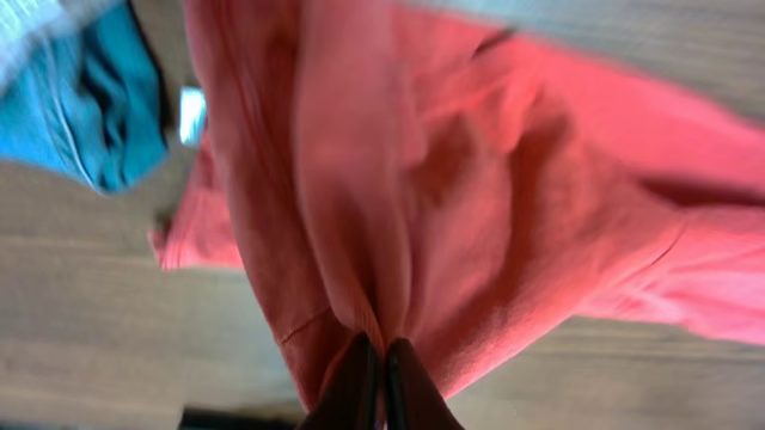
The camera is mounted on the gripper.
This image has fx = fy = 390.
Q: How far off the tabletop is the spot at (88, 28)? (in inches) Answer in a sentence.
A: It's 0.6in up.
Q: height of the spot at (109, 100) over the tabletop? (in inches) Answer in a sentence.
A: Its height is 0.6in.
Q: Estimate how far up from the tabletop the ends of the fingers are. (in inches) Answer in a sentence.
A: I'd estimate 6.1in.
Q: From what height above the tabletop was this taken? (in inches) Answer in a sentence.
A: It's 8.4in up.
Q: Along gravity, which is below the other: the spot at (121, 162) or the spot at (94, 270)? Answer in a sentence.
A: The spot at (94, 270) is lower.
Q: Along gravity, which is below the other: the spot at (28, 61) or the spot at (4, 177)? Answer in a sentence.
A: It's the spot at (4, 177).
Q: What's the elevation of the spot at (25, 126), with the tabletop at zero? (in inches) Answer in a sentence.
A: Its height is 1.4in.
